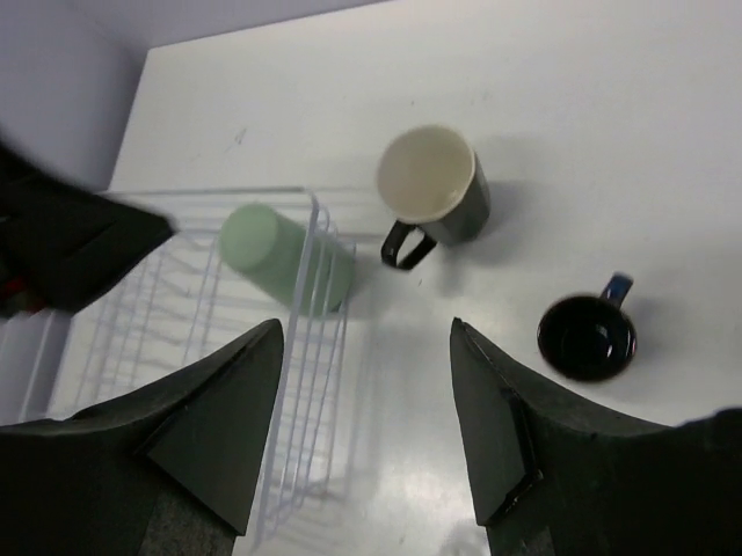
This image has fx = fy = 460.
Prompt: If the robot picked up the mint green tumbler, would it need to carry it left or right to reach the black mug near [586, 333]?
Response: right

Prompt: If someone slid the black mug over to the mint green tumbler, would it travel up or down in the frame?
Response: up

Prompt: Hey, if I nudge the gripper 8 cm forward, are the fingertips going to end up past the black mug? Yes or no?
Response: No.

